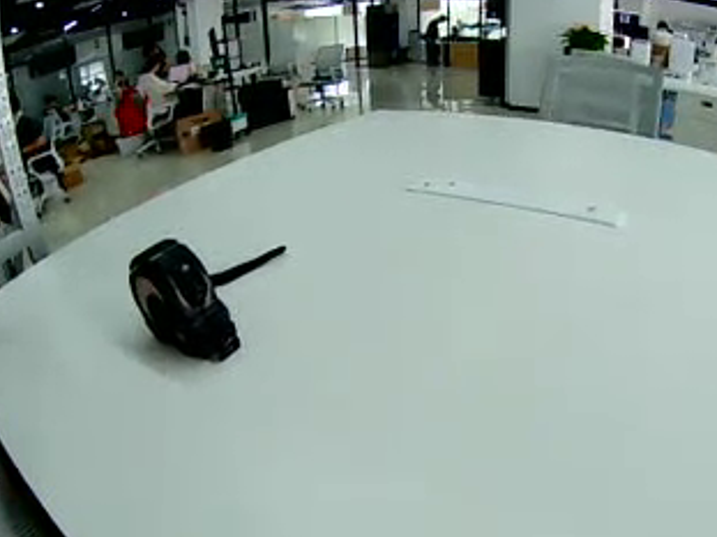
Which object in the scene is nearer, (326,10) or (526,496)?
(526,496)

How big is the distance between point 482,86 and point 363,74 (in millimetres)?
1514

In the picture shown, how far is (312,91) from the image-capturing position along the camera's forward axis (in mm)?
5549

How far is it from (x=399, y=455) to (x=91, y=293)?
435mm

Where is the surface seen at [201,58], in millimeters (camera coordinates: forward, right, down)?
(5461, -1992, -2623)

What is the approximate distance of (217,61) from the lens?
16.441ft

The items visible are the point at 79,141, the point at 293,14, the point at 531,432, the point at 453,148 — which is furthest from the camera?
the point at 293,14

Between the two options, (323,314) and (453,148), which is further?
(453,148)

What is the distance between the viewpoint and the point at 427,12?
5.786 metres

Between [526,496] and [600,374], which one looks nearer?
[526,496]

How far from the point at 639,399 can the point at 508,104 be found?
17.987ft

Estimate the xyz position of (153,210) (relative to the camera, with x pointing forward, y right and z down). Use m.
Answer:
(0.754, -0.339, -0.102)

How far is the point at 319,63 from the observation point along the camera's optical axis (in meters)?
5.671

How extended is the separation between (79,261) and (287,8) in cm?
638.2

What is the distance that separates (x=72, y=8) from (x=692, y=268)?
24.207 ft

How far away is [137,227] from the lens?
2.294ft

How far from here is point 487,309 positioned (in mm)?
391

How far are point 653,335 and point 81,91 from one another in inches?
277.89

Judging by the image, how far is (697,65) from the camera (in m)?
3.976

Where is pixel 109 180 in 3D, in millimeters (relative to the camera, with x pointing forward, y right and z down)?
(4187, -2382, -891)

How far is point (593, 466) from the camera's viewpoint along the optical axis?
0.775ft

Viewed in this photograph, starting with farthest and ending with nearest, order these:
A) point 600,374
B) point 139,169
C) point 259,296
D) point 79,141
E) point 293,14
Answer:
point 293,14 > point 79,141 > point 139,169 > point 259,296 > point 600,374

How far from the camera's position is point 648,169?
0.731 meters
